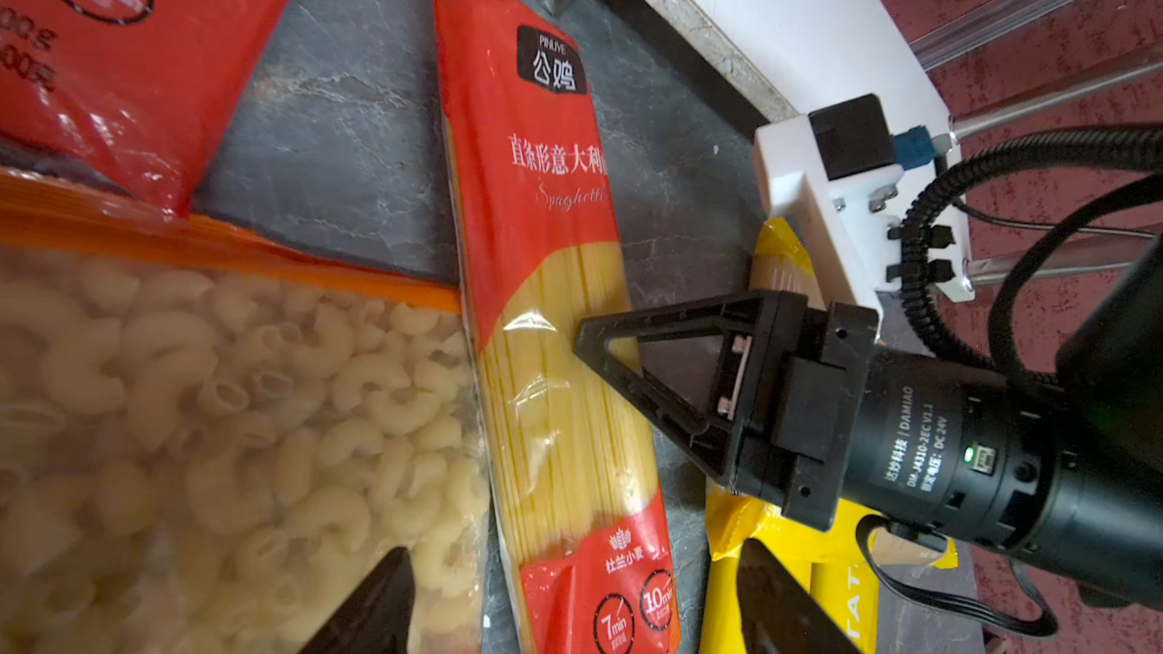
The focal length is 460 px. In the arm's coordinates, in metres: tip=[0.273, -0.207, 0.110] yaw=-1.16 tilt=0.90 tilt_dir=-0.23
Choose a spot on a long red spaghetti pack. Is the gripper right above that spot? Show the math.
Long red spaghetti pack: at (574, 471)
Spot straight below the gripper: (434, 512)
Offset right in the picture ~ 0.055 m
Offset up in the picture ~ 0.009 m
Picture right, in the arm's axes = (cos(yaw), sin(yaw)) = (cos(-1.16), sin(-1.16)) = (0.399, -0.917)
Picture up, in the arm's axes = (-sin(yaw), cos(yaw)) = (0.917, 0.399)
Move = offset right * picture right + offset up * picture up = 0.055 * (0.399, -0.917) + 0.009 * (0.917, 0.399) = (0.030, -0.047) m
Target = tip + move = (0.273, -0.207) + (0.030, -0.047) = (0.303, -0.254) m
Length of the move = sqrt(0.030**2 + (-0.047)**2) = 0.056 m
Lined up (within 0.02 m)? 0.056 >= 0.02, so no
